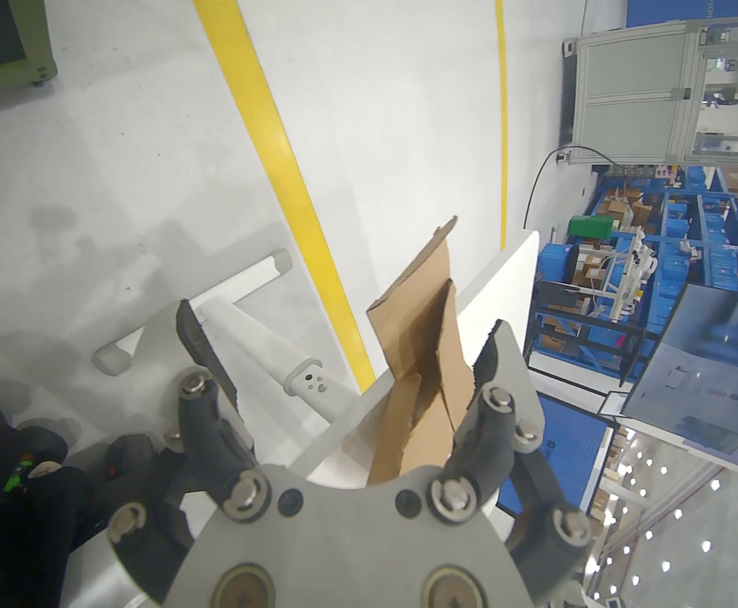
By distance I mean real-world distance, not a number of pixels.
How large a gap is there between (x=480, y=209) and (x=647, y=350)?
175.5cm

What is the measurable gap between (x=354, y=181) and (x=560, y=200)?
3.121 metres

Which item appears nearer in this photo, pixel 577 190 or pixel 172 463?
pixel 172 463

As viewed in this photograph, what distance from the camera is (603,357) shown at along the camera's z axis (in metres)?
2.694

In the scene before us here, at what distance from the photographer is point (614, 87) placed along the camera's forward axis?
192.7 centimetres

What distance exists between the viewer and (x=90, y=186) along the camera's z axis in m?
0.471

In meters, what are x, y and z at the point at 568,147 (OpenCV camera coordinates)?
(1.965, -1.477, 2.381)

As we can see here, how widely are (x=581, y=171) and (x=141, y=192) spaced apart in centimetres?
457.8

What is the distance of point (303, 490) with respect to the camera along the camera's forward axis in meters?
0.060

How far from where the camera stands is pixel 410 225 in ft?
3.826

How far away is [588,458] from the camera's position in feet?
9.469

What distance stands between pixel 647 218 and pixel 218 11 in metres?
5.698

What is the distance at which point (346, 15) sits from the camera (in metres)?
0.718

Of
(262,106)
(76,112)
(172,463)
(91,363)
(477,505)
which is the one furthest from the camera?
(262,106)

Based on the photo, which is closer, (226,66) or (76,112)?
(76,112)

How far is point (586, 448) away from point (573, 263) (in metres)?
2.096

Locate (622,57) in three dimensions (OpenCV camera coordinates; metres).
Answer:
(2.035, -1.892, 1.789)

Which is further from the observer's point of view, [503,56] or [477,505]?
[503,56]

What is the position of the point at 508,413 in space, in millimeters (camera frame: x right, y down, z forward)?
(46, 31, 81)

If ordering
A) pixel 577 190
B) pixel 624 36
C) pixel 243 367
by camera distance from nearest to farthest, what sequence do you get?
pixel 243 367
pixel 624 36
pixel 577 190

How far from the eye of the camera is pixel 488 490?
0.063m

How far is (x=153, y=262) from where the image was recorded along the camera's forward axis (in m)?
0.575

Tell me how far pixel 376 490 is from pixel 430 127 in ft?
4.331
